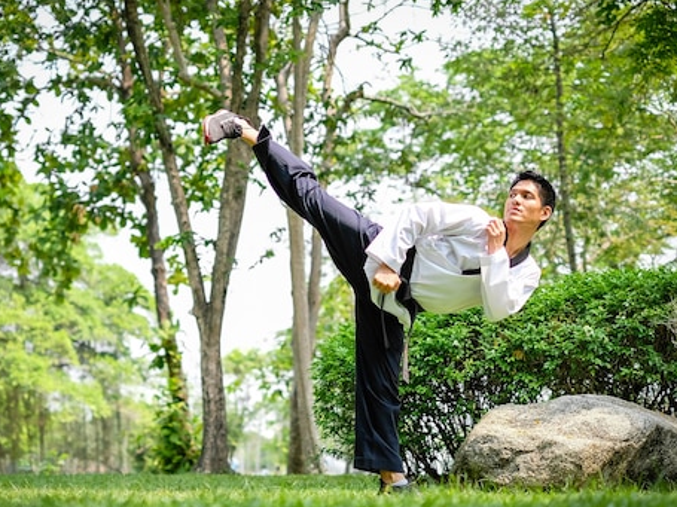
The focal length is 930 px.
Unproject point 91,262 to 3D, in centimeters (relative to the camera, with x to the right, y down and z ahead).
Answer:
(-904, 33, 3353)

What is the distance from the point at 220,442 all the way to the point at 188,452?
224cm

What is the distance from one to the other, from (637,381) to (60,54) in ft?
36.9

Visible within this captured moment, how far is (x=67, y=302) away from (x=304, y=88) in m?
20.2

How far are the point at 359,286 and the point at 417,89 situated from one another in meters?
17.3

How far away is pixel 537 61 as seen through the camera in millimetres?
17692

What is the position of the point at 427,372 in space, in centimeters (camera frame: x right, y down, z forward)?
(70, 93, 728)

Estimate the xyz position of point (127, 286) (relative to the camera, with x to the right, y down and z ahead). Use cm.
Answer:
(-787, 122, 3421)

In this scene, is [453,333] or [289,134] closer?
[453,333]

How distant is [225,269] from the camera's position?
11452 mm

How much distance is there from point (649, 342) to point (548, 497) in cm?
311

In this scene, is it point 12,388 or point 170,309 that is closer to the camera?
point 170,309

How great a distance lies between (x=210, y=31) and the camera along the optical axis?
13.4 metres

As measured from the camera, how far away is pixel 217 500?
3697 mm

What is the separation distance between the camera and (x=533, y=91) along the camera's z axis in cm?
1756

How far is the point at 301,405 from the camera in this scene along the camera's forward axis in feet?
45.5

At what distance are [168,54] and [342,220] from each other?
11.1 meters

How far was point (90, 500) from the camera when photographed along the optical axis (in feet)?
11.9

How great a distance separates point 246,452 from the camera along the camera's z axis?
2995 inches

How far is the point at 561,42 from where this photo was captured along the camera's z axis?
18.2m

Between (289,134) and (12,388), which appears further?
(12,388)

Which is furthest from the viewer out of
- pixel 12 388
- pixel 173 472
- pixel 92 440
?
pixel 92 440

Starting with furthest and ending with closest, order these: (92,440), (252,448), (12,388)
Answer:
(252,448)
(92,440)
(12,388)
